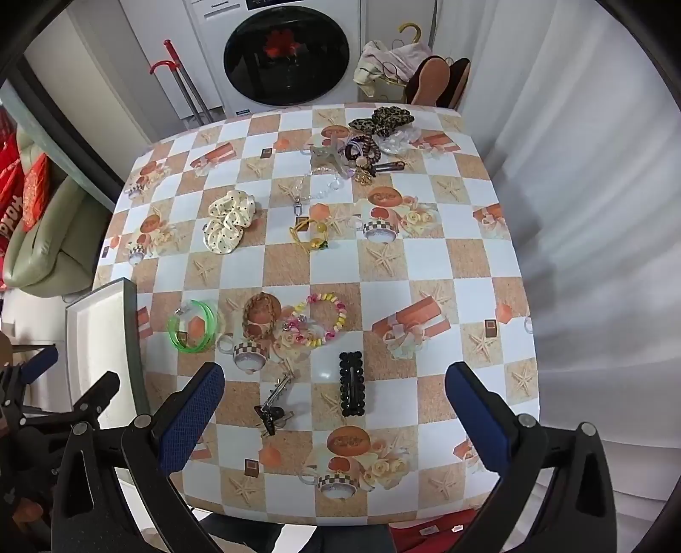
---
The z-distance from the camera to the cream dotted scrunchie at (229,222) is 34 centimeters.
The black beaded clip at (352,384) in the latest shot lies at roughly 29 centimeters from the camera.
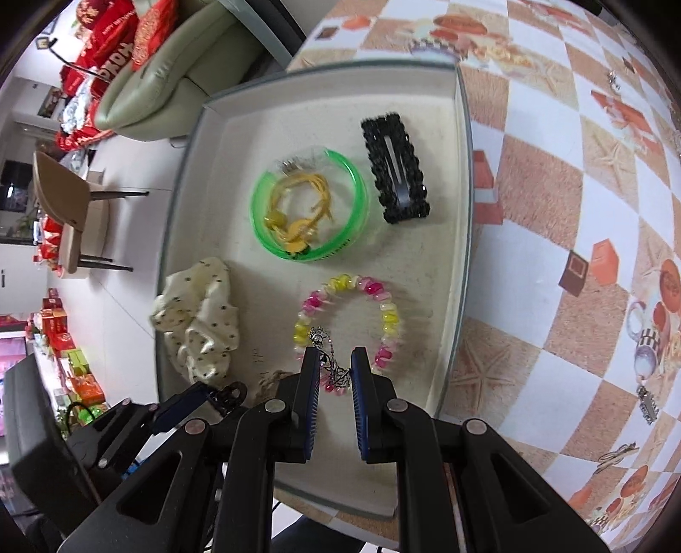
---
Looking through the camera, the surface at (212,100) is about 16 centimeters away.
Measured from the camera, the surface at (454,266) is 14 centimeters away.
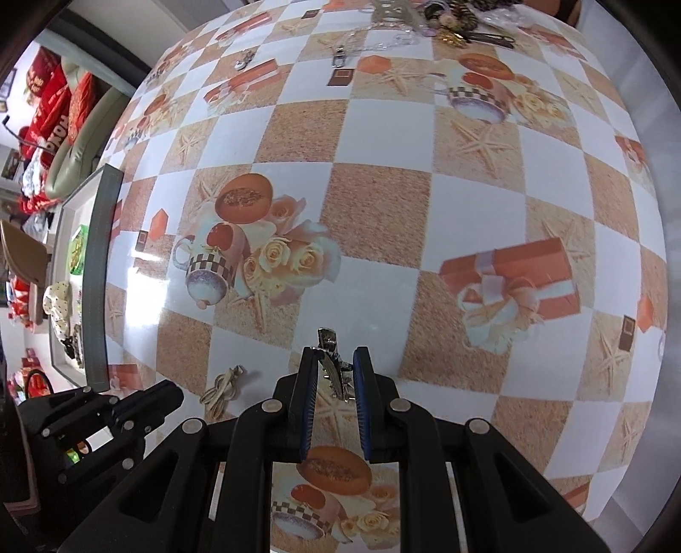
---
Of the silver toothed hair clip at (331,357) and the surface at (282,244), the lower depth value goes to the silver toothed hair clip at (331,357).
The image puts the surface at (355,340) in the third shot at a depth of 15 centimeters.
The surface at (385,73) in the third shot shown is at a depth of 16 centimeters.
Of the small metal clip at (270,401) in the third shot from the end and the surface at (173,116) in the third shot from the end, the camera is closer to the small metal clip at (270,401) in the third shot from the end.
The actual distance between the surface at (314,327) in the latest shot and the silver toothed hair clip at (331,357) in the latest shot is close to 4 centimeters.
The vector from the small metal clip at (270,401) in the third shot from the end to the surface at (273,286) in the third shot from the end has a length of 15 centimeters.
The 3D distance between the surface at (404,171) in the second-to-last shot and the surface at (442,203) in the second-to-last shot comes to 3 centimeters.
